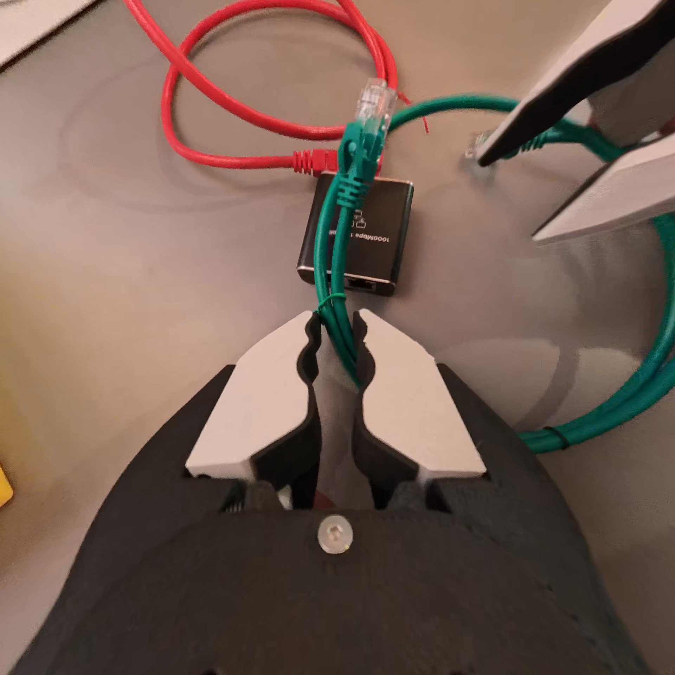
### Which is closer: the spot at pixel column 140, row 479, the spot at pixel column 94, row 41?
Looks like the spot at pixel column 140, row 479.

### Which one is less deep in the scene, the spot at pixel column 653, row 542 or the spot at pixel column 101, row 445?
The spot at pixel column 653, row 542 sits closer.

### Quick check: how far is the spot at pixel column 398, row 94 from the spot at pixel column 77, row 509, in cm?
Somewhere around 31.0cm.

